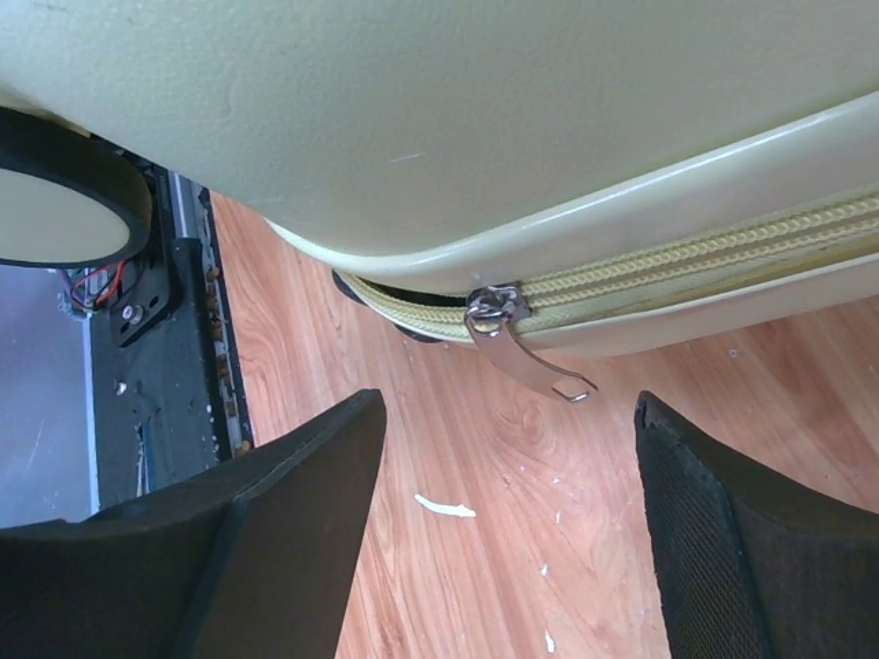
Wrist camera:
the zip seen at [628, 291] lateral offset from jaws: 24 mm right
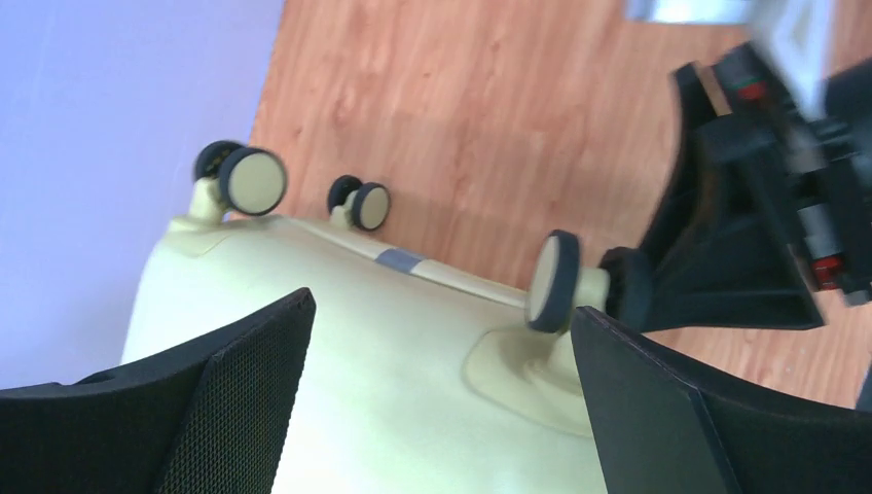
the twin wheel seen at [246, 169] lateral offset from jaws: 156 mm left
